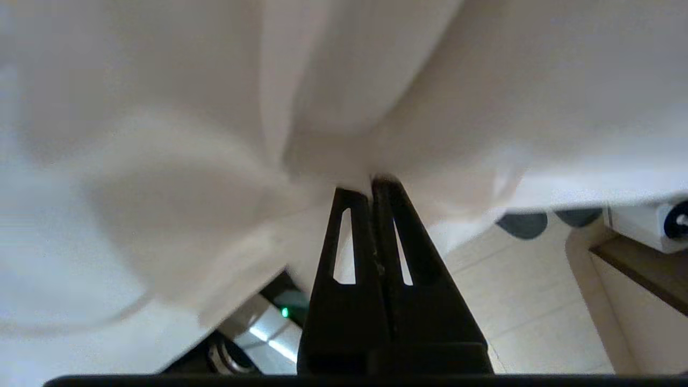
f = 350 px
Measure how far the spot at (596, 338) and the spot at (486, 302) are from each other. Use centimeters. approx. 31.7 centimeters
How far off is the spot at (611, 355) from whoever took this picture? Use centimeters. approx. 89.4 centimeters
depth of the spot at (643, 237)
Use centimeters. approx. 68.7 centimeters
